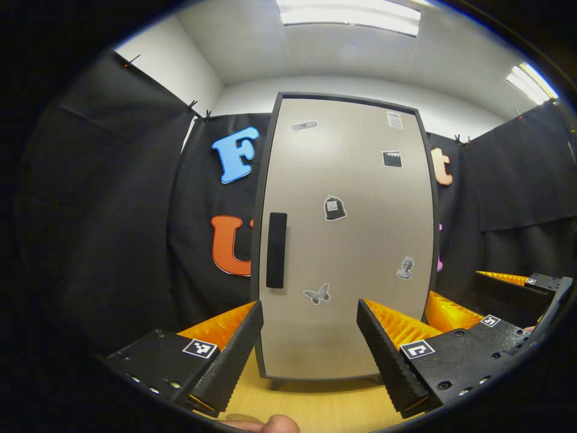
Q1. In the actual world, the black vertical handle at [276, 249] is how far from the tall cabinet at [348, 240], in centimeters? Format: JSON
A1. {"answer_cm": 13.3}

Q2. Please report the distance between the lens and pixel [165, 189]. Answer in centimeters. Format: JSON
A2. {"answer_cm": 77.7}

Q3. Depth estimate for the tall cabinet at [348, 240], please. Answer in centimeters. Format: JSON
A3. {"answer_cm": 33.8}

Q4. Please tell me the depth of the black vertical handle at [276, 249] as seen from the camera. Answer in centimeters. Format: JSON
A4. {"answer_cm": 33.4}

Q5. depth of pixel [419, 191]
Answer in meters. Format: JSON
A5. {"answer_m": 0.340}

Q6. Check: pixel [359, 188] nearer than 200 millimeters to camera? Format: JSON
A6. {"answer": false}

